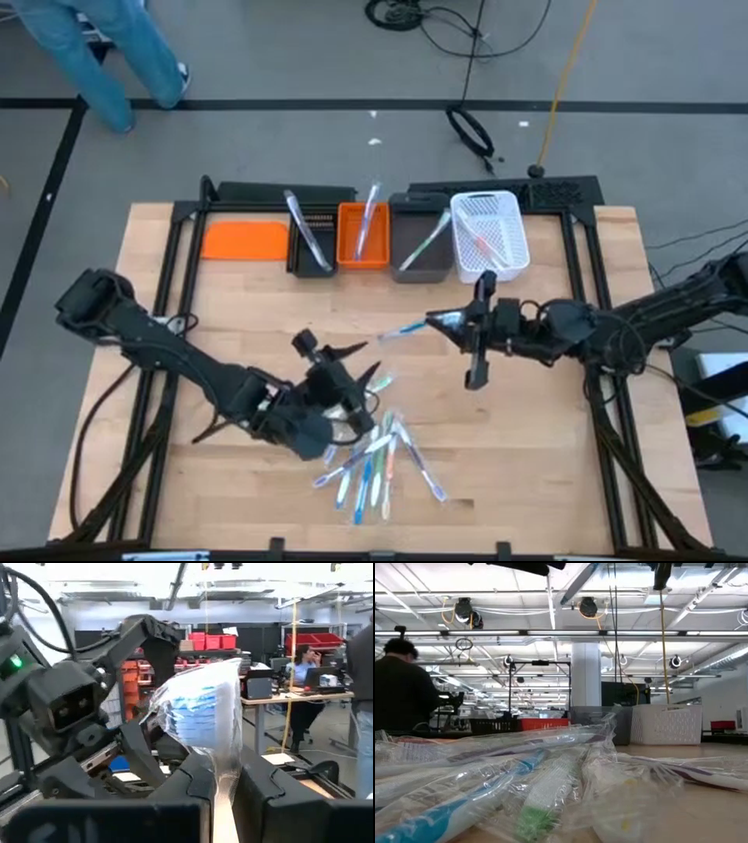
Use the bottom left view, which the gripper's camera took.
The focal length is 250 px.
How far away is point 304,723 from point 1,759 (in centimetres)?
357.4

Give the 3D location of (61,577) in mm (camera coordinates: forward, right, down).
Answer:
(3960, -1971, -1971)

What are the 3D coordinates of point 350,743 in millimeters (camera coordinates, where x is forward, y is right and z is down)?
(2745, 1847, 450)

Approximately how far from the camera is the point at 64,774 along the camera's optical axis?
0.20m

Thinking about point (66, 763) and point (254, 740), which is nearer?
point (66, 763)

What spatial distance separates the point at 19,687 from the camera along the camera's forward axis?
23.3 cm

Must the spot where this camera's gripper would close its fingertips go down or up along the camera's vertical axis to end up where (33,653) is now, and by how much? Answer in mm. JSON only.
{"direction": "up", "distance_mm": 70}

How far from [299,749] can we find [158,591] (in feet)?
11.04

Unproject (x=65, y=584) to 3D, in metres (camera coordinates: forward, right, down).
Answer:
(4.091, -1.960, -1.923)

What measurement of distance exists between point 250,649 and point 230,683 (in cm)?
464.6

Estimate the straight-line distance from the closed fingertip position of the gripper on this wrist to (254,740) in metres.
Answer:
3.00

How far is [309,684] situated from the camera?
259.0cm

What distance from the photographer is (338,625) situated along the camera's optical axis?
4.49 meters

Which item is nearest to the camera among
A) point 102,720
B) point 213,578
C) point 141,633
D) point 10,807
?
point 10,807

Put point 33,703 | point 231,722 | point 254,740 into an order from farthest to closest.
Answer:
point 254,740 > point 33,703 > point 231,722

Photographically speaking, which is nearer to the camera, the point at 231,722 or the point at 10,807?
the point at 231,722

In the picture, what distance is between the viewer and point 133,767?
0.24 metres

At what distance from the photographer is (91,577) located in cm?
398.9

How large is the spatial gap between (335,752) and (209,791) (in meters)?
3.15

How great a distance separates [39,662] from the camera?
266 mm

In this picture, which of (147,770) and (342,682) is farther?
(342,682)

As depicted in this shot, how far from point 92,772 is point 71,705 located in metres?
0.07

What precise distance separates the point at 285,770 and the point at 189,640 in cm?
164.5

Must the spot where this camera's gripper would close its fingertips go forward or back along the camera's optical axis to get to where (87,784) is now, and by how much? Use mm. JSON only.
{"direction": "forward", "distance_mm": 93}

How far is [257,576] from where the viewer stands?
410.0 cm

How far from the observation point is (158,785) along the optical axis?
21.4cm

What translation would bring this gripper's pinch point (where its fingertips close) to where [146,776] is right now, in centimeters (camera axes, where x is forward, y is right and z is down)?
(11.5, -4.9, 4.7)
